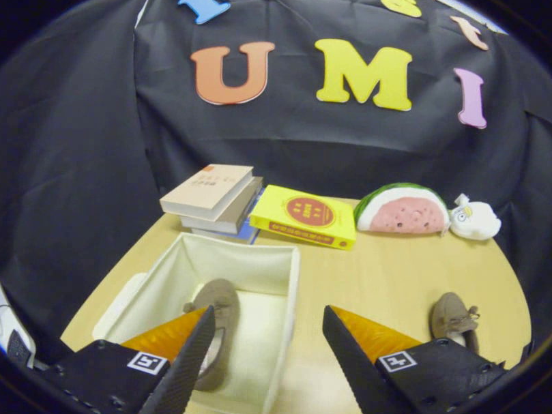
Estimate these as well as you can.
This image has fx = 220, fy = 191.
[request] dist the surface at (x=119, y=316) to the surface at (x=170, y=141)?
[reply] Estimated: 0.855 m.
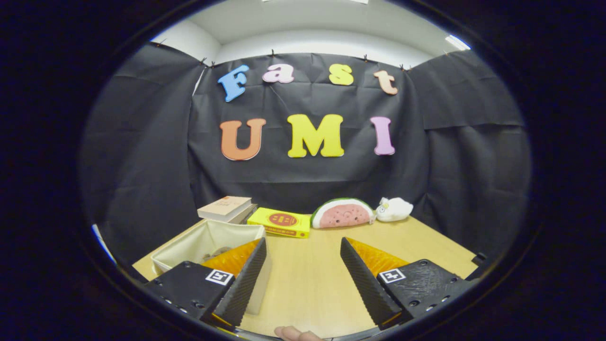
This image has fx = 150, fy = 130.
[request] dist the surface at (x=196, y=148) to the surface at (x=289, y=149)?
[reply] Estimated: 0.699 m.
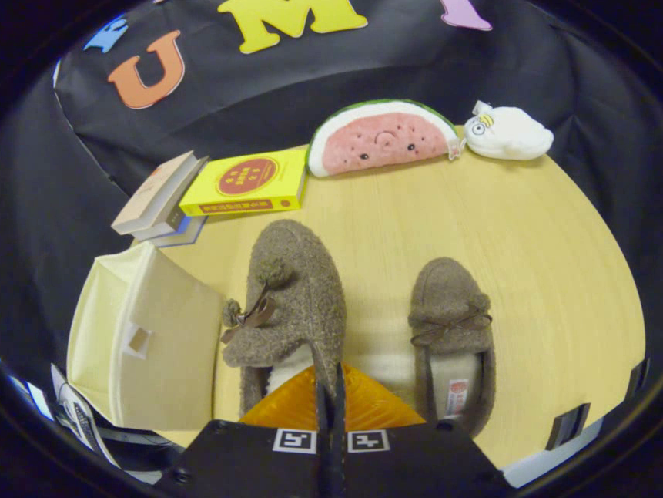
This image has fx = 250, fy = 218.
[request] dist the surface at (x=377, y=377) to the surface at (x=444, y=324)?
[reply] Estimated: 0.101 m.
